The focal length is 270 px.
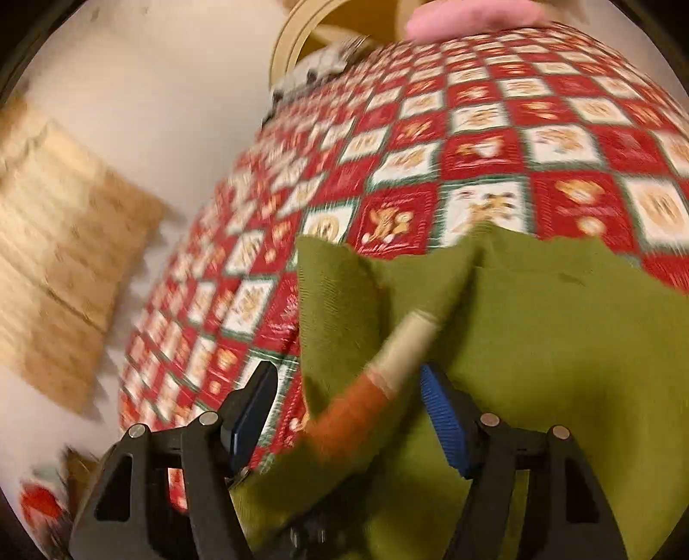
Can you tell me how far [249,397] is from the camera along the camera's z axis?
0.085 m

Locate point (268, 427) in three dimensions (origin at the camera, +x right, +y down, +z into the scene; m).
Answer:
(-0.070, 0.117, 0.213)

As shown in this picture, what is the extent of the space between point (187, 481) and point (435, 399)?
0.089m

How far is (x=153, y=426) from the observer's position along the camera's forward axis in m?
0.364

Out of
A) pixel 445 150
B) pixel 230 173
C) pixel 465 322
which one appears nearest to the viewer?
pixel 465 322

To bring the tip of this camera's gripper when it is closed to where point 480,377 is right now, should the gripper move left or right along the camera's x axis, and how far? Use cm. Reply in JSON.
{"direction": "right", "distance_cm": 8.1}

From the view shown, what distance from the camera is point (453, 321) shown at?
16.3 centimetres

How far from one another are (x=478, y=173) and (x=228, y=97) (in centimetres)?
205.2

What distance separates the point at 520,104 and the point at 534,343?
0.327 m

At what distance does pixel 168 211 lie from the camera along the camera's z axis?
4.434ft

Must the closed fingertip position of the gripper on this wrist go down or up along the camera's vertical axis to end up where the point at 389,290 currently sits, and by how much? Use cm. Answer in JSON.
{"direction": "up", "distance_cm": 4.2}

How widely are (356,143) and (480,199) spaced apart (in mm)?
263

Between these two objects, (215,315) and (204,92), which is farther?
(204,92)

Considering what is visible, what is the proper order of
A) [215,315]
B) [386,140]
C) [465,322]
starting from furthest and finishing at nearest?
[215,315] > [386,140] > [465,322]

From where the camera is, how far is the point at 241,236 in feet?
1.487

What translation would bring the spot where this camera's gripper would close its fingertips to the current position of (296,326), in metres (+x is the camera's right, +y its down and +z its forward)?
(-0.050, -0.009, 0.129)

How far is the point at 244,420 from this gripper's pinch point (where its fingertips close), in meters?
0.064

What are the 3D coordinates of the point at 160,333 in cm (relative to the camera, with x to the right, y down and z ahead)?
(-45.5, 8.6, 53.3)

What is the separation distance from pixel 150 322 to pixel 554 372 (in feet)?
2.895

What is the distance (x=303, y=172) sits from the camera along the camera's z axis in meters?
0.444

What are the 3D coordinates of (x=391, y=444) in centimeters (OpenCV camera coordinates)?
(2.7, 8.8, 14.2)

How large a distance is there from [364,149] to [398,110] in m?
0.120

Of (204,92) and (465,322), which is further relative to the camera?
(204,92)

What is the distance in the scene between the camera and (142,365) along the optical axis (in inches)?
20.90

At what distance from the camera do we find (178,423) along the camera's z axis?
0.314 m

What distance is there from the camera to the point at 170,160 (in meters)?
1.269

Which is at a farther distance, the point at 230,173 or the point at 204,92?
the point at 204,92
